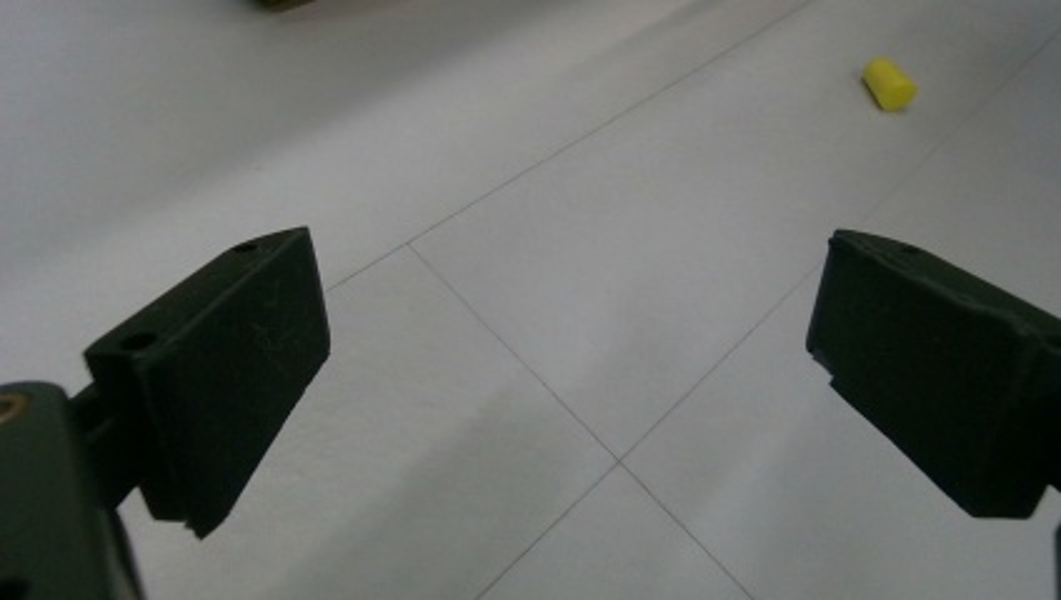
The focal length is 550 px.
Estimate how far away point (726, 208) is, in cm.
18.8
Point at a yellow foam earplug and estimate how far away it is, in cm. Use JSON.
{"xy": [894, 88], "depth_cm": 21.4}
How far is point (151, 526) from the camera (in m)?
0.119
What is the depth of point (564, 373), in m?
0.151
